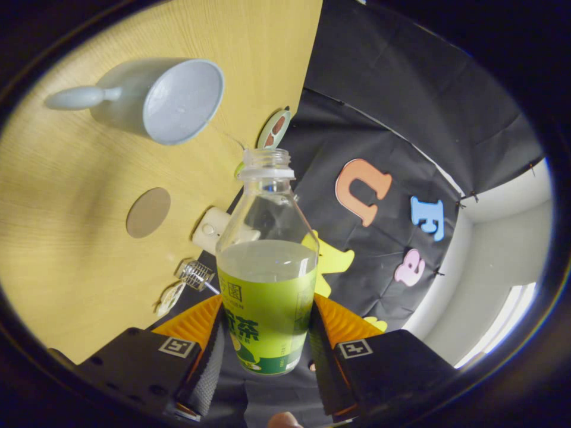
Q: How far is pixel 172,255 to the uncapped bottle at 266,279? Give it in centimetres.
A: Around 58 cm
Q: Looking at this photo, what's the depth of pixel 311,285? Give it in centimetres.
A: Around 11 cm
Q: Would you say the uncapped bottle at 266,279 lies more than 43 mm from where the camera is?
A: Yes
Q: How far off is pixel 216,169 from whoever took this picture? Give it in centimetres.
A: Around 51 cm
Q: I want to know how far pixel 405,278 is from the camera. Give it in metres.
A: Around 0.94 m
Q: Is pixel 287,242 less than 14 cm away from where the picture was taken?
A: Yes
